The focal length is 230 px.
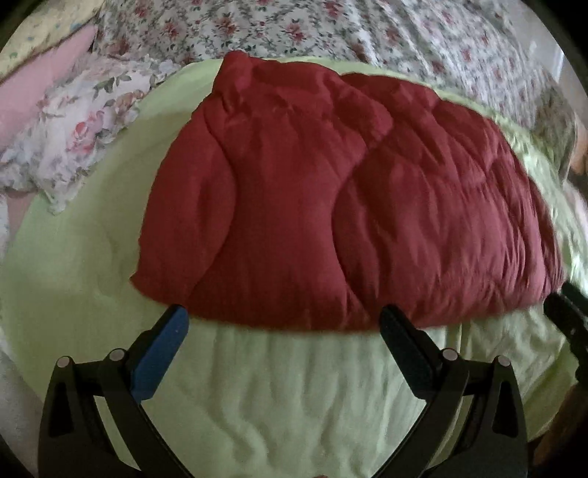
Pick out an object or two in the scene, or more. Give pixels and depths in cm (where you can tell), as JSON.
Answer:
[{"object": "light green bedsheet", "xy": [279, 397], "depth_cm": 15.6}, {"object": "floral pillow", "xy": [81, 125]}, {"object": "dark red quilted jacket", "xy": [331, 206], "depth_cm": 13.8}]

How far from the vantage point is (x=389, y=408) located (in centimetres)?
14.6

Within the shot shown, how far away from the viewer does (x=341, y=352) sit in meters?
0.173

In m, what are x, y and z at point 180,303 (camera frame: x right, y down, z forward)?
(-0.074, 0.045, 0.147)

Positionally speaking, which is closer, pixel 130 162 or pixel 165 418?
pixel 165 418

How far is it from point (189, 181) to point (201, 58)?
467mm

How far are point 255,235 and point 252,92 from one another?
6.16 inches

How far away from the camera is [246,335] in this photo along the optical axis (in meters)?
0.181

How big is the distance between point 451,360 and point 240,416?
0.558ft

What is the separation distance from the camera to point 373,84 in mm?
213

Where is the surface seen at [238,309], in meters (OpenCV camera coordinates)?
(-0.029, 0.044, 0.139)

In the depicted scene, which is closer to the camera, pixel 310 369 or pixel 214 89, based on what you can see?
pixel 310 369

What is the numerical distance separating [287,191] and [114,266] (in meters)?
0.218

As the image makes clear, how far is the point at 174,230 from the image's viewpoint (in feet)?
0.459

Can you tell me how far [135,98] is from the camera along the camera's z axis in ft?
1.092

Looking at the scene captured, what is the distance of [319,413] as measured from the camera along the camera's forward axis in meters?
0.149

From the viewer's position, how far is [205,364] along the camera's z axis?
16.8 cm

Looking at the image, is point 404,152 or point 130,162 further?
point 130,162
